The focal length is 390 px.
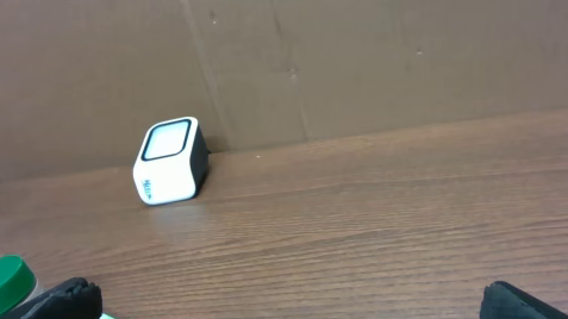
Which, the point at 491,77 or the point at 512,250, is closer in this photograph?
the point at 512,250

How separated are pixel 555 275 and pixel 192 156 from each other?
0.455 m

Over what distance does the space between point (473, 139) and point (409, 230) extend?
215 millimetres

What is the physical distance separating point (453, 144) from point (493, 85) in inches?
4.71

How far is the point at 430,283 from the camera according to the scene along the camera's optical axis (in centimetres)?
32.1

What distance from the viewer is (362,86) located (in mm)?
600

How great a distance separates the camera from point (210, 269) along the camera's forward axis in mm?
416

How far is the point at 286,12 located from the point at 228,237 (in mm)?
338

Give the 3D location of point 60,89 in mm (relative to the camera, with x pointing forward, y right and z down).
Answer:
(754, -430, -134)

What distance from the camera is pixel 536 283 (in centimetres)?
29.3

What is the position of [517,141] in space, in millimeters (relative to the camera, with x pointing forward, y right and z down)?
(492, 306, -24)

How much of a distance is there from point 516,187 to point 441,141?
151mm

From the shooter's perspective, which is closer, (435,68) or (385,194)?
(385,194)

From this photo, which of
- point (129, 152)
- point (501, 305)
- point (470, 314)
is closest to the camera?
point (501, 305)

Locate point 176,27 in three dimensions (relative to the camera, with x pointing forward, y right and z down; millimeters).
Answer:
(626, -172, -212)

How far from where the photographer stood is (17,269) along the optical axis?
34.3 centimetres

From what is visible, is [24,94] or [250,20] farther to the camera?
[24,94]

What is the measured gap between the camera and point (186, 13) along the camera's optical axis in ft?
2.005

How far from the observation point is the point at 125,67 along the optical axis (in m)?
0.688

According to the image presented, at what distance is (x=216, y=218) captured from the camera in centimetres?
50.9

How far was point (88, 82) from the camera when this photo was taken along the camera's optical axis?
72.6 cm

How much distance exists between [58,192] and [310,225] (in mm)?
543

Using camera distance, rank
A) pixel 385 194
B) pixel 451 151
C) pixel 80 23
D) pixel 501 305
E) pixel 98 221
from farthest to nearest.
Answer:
pixel 80 23 → pixel 98 221 → pixel 451 151 → pixel 385 194 → pixel 501 305
